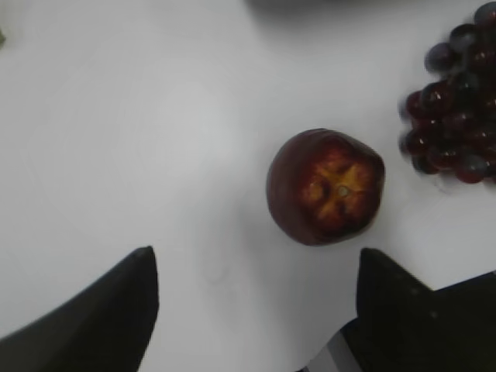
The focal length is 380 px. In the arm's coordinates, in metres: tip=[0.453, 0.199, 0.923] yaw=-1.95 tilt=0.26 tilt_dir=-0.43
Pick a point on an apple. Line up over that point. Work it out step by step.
Apple: at (325, 187)
Going straight down, the gripper lands at: (249, 194)
Offset right in the picture ~ 0.041 m
Offset up in the picture ~ 0.015 m
Picture right, in the arm's axes = (cos(yaw), sin(yaw)) = (cos(-1.95), sin(-1.95)) = (-0.370, -0.929)
Picture up, in the arm's axes = (-sin(yaw), cos(yaw)) = (0.929, -0.370)
Move = offset right * picture right + offset up * picture up = 0.041 * (-0.370, -0.929) + 0.015 * (0.929, -0.370) = (-0.001, -0.044) m
Target = tip + move = (0.453, 0.199) + (-0.001, -0.044) = (0.452, 0.155) m
Distance to move = sqrt((-0.001)**2 + (-0.044)**2) = 0.044 m
Lined up before moving (within 0.02 m)? 0.044 >= 0.02, so no
